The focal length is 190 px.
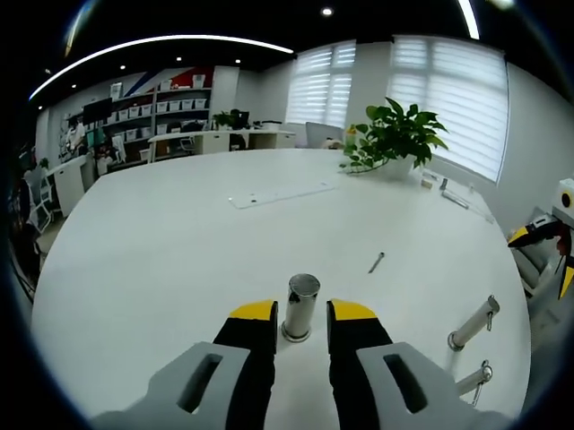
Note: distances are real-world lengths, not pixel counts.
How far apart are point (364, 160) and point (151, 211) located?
659 millimetres

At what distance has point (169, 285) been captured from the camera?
6.25 inches

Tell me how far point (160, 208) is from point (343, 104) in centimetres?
318.6

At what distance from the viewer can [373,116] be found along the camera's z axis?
70.4 centimetres

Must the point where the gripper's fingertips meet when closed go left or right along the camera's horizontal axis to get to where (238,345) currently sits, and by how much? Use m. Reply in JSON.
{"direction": "left", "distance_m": 0.028}

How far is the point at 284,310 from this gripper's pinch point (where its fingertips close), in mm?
58

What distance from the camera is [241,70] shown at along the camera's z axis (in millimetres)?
3957

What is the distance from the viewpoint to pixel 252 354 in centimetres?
5.8

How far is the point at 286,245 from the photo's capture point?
0.253 meters

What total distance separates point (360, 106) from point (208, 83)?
13.063ft

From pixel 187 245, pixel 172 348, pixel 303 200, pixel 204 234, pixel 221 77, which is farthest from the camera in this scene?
pixel 221 77

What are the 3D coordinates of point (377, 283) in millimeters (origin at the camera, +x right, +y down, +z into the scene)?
(94, 78, 205)

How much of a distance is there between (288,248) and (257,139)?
141.97 inches

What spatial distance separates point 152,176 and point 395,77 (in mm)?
2903

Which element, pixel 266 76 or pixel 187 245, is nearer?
pixel 187 245

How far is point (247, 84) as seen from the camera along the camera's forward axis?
13.999 feet

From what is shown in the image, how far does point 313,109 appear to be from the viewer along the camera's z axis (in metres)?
3.208

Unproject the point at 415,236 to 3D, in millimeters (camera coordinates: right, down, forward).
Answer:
(227, 34, 318)

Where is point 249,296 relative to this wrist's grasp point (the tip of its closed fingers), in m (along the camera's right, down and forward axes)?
(-0.052, 0.019, 0.055)

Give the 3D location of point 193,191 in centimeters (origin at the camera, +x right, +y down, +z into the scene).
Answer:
(-24.0, -6.2, 38.1)

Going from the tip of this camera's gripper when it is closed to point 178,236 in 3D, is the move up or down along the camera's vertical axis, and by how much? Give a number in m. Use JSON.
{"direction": "up", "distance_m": 0.032}

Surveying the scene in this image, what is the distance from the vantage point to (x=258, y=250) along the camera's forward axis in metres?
0.237

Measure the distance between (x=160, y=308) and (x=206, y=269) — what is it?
0.242 feet

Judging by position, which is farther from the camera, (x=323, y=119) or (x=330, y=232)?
(x=323, y=119)

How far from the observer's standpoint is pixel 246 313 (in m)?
0.087

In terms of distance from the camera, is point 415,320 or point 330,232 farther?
point 330,232

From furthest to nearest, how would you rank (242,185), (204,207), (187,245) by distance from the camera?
(242,185) > (204,207) > (187,245)
